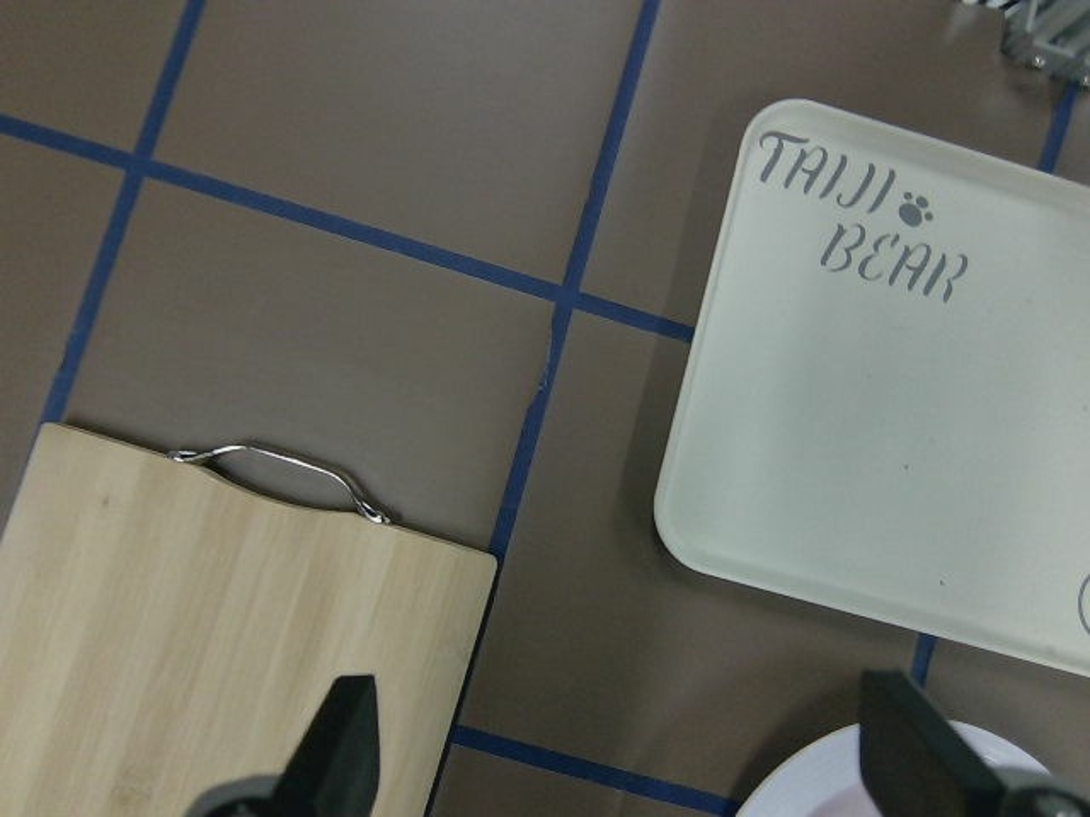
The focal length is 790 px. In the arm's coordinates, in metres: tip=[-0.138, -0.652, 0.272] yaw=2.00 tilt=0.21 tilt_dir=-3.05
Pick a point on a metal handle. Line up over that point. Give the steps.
Metal handle: pixel (195, 458)
Going straight down, the gripper lands at: (539, 561)
Gap right in the image ≈ -0.182 m
Gap up in the image ≈ 0.056 m
Image right, in the arm's axes = (cos(yaw), sin(yaw)) = (cos(2.00), sin(2.00)) = (-0.416, 0.909)
Image up, in the arm's axes = (-sin(yaw), cos(yaw)) = (-0.909, -0.416)
Move = gap right × image right + gap up × image up = -0.182 × (-0.416, 0.909) + 0.056 × (-0.909, -0.416) = (0.025, -0.189) m
Goal = tip + move = (-0.138, -0.652) + (0.025, -0.189) = (-0.113, -0.841) m
Length of the move = √(0.025² + (-0.189)²) = 0.191 m
Already lined up (within 0.02 m)? 0.191 ≥ 0.02, so no
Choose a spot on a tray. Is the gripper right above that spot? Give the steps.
Tray: pixel (879, 446)
Going straight down, the gripper lands at: (539, 561)
Gap right in the image ≈ 0.188 m
Gap up in the image ≈ 0.060 m
Image right, in the arm's axes = (cos(yaw), sin(yaw)) = (cos(2.00), sin(2.00)) = (-0.416, 0.909)
Image up, in the arm's axes = (-sin(yaw), cos(yaw)) = (-0.909, -0.416)
Move = gap right × image right + gap up × image up = 0.188 × (-0.416, 0.909) + 0.060 × (-0.909, -0.416) = (-0.133, 0.146) m
Goal = tip + move = (-0.138, -0.652) + (-0.133, 0.146) = (-0.271, -0.506) m
Length of the move = √((-0.133)² + 0.146²) = 0.197 m
Lined up (within 0.02 m)? 0.197 ≥ 0.02, so no
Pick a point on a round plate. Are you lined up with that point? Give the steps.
Round plate: pixel (820, 783)
Going straight down, the gripper lands at: (539, 561)
Gap right in the image ≈ 0.139 m
Gap up in the image ≈ -0.111 m
Image right, in the arm's axes = (cos(yaw), sin(yaw)) = (cos(2.00), sin(2.00)) = (-0.416, 0.909)
Image up, in the arm's axes = (-sin(yaw), cos(yaw)) = (-0.909, -0.416)
Move = gap right × image right + gap up × image up = 0.139 × (-0.416, 0.909) + (-0.111) × (-0.909, -0.416) = (0.043, 0.173) m
Goal = tip + move = (-0.138, -0.652) + (0.043, 0.173) = (-0.095, -0.479) m
Length of the move = √(0.043² + 0.173²) = 0.178 m
Lined up (within 0.02 m)? 0.178 ≥ 0.02, so no
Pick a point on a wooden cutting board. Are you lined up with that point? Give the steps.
Wooden cutting board: pixel (183, 611)
Going straight down, the gripper lands at: (539, 561)
Gap right in the image ≈ -0.183 m
Gap up in the image ≈ -0.023 m
Image right, in the arm's axes = (cos(yaw), sin(yaw)) = (cos(2.00), sin(2.00)) = (-0.416, 0.909)
Image up, in the arm's axes = (-sin(yaw), cos(yaw)) = (-0.909, -0.416)
Move = gap right × image right + gap up × image up = -0.183 × (-0.416, 0.909) + (-0.023) × (-0.909, -0.416) = (0.097, -0.157) m
Goal = tip + move = (-0.138, -0.652) + (0.097, -0.157) = (-0.041, -0.809) m
Length of the move = √(0.097² + (-0.157)²) = 0.185 m
Lined up (within 0.02 m)? 0.185 ≥ 0.02, so no
